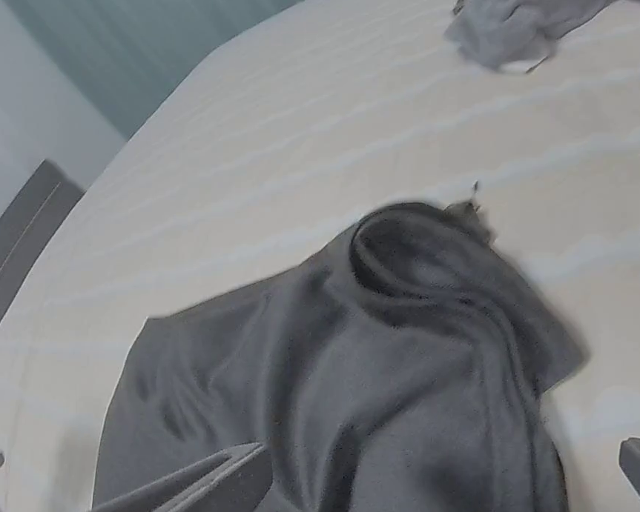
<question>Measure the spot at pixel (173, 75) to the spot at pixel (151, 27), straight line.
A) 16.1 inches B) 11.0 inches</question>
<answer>B)</answer>
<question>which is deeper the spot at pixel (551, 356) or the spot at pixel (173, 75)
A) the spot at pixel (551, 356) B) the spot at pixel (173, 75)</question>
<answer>B)</answer>
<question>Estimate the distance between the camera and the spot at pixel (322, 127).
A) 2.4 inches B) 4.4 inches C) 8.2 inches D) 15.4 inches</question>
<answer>D)</answer>
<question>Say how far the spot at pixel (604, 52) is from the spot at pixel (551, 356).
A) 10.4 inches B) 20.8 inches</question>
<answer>A)</answer>
